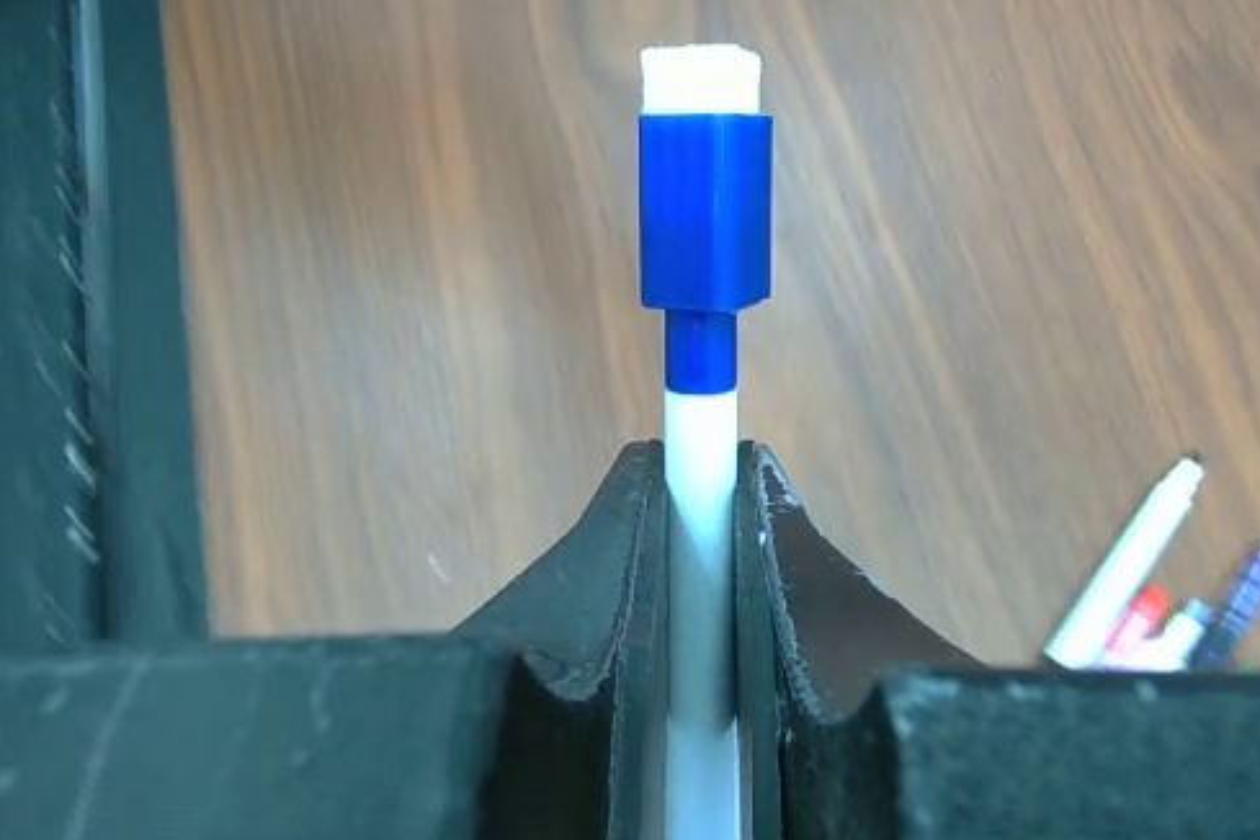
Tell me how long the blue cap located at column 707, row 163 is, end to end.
About 0.032 meters.
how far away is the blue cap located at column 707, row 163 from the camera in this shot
About 0.113 meters.
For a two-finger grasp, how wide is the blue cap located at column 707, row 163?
About 0.015 meters.
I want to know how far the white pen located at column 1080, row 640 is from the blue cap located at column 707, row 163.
About 0.245 meters.
